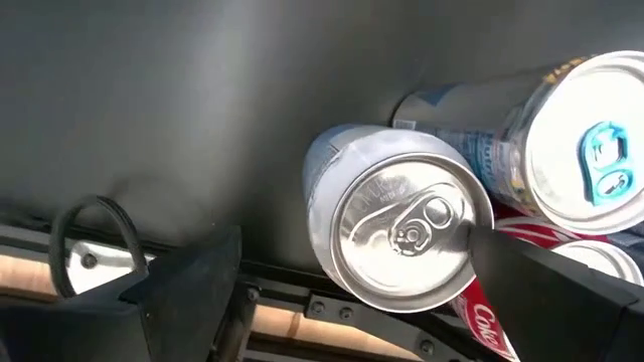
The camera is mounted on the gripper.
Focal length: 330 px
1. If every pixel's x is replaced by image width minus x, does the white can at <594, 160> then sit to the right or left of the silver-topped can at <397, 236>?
Left
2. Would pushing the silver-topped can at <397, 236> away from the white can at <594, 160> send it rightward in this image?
No
